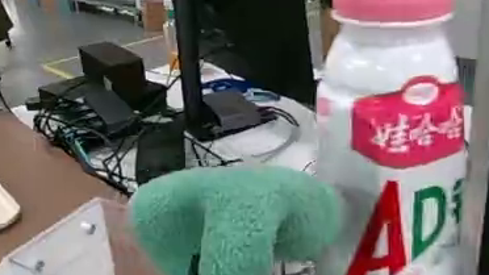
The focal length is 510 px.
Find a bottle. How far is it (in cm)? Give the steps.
Location: (389, 109)
Edge pixels: (317, 160), (464, 163)
Span in the image = sqrt((464 - 317)**2 + (163 - 160)**2) = 147 px
Physical span ~ 5.1 cm
Distance from the camera = focal length * physical span / span in the image = 510 * 5.1 / 147 = 17.7 cm
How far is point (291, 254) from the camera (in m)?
0.158
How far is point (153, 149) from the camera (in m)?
0.889
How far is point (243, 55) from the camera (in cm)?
98.7
